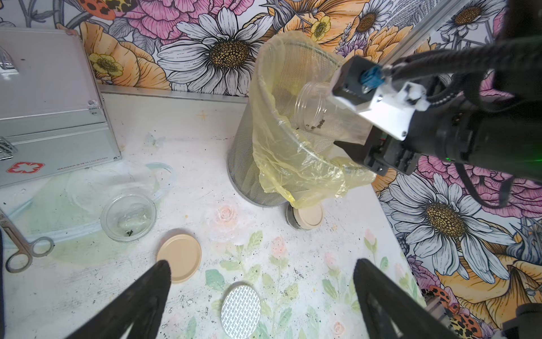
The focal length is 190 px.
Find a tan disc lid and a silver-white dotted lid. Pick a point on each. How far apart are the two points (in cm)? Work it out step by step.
Tan disc lid: at (179, 250), depth ~ 36.8 cm
Silver-white dotted lid: at (241, 308), depth ~ 37.4 cm
Gap in the image plane ~ 16.3 cm
Depth gap = 37.4 - 36.8 = 0.6 cm
Straight-line distance = sqrt(gap in the image plane**2 + depth gap**2) = sqrt(16.3**2 + 0.6**2) = 16.3 cm
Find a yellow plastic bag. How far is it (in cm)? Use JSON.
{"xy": [298, 173], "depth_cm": 25.7}
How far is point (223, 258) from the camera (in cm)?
40.6
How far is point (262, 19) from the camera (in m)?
0.454
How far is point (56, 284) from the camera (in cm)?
29.5
